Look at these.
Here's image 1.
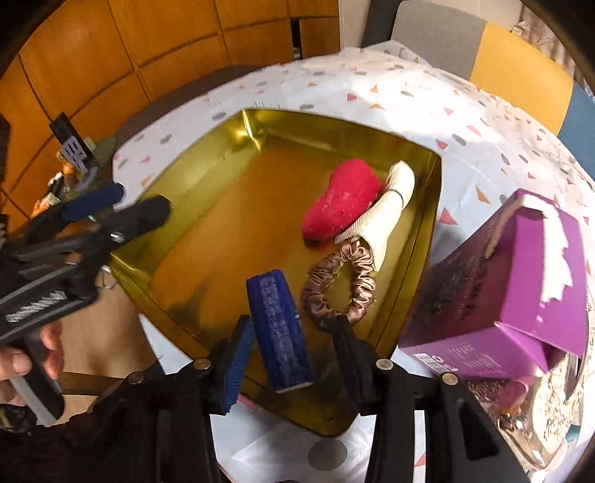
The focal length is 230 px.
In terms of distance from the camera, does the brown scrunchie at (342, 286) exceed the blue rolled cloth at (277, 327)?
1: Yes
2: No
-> 1
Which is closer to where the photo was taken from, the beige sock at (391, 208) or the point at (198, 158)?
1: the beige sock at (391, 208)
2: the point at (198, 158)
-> 1
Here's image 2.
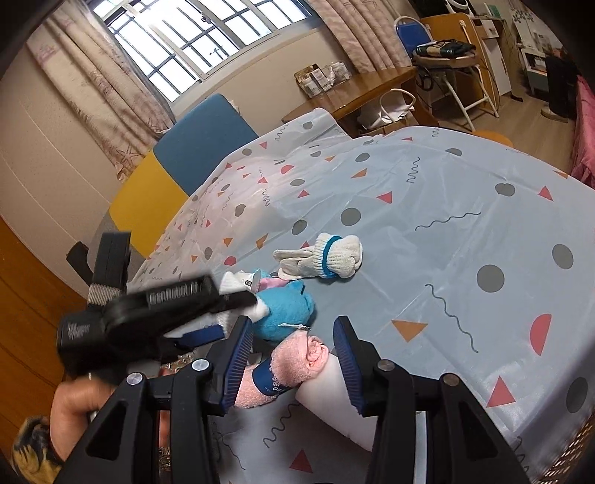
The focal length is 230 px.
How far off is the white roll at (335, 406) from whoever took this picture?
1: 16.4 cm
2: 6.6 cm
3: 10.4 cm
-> 1
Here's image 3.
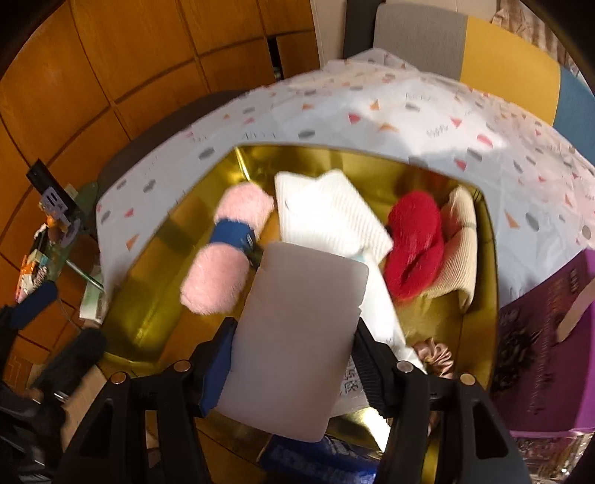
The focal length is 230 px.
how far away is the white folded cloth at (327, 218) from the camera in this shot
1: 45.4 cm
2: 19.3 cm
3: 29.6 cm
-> 2
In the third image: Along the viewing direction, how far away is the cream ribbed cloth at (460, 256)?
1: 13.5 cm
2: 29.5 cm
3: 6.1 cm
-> 1
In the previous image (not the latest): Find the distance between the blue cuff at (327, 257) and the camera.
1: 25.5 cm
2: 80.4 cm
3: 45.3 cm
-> 1
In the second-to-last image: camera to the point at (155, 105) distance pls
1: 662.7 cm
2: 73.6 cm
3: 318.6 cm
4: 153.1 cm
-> 2
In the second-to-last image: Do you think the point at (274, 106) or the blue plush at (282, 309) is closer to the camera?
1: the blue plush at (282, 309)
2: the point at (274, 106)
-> 1
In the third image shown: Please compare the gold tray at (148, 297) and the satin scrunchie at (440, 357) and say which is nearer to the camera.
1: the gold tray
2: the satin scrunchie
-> 2
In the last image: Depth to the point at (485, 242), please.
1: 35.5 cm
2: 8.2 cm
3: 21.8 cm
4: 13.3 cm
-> 4
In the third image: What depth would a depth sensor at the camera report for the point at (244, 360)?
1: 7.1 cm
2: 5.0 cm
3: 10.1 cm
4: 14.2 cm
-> 3
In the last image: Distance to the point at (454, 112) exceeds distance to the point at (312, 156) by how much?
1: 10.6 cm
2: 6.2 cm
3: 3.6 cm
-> 2
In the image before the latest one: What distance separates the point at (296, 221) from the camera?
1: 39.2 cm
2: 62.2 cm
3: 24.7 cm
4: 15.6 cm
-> 1
